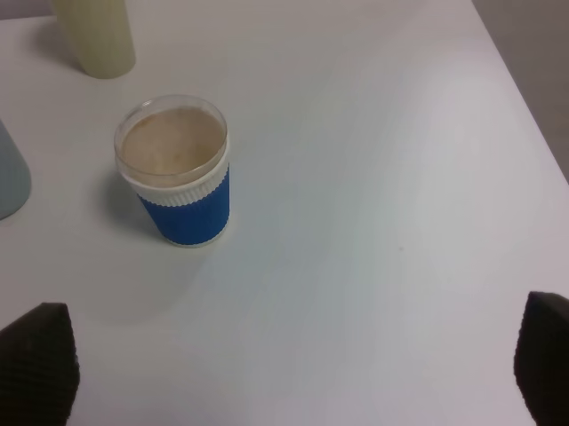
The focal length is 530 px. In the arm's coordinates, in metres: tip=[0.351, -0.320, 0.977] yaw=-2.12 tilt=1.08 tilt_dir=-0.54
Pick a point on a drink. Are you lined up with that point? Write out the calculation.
Drink: pixel (171, 141)
Going straight down, the gripper lands: below the image
Error right in the image ≈ -0.084 m
Error up in the image ≈ 0.221 m
Image right, in the arm's axes = (cos(yaw), sin(yaw)) = (cos(-2.12), sin(-2.12)) = (-0.522, -0.853)
Image up, in the arm's axes = (-sin(yaw), cos(yaw)) = (0.853, -0.522)
Move = error right × image right + error up × image up = -0.084 × (-0.522, -0.853) + 0.221 × (0.853, -0.522) = (0.232, -0.044) m
New position = tip + move = (0.351, -0.320) + (0.232, -0.044) = (0.583, -0.364) m
Length of the move = √(0.232² + (-0.044)²) = 0.236 m
Lined up (within 0.02 m)? 0.236 ≥ 0.02, so no
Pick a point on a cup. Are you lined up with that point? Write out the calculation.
Cup: pixel (187, 203)
Going straight down, the gripper lands: below the image
Error right in the image ≈ -0.070 m
Error up in the image ≈ 0.173 m
Image right, in the arm's axes = (cos(yaw), sin(yaw)) = (cos(-2.12), sin(-2.12)) = (-0.522, -0.853)
Image up, in the arm's axes = (-sin(yaw), cos(yaw)) = (0.853, -0.522)
Move = error right × image right + error up × image up = -0.070 × (-0.522, -0.853) + 0.173 × (0.853, -0.522) = (0.184, -0.031) m
New position = tip + move = (0.351, -0.320) + (0.184, -0.031) = (0.535, -0.351) m
Length of the move = √(0.184² + (-0.031)²) = 0.187 m
Lined up (within 0.02 m)? 0.187 ≥ 0.02, so no
